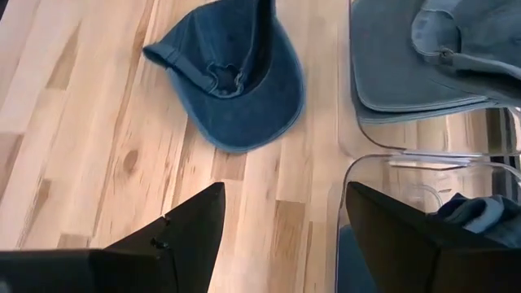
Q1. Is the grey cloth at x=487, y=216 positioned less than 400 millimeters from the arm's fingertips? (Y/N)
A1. Y.

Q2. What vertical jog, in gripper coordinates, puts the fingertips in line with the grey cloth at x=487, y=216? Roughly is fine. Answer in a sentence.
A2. The up/down move of the end effector in its own frame that lines it up with the grey cloth at x=487, y=216 is 7 centimeters down.

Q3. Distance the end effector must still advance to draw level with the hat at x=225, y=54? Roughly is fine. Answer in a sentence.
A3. The approach depth from the fingertips to the hat at x=225, y=54 is about 30 centimeters.

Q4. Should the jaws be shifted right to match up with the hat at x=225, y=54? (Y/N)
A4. N.

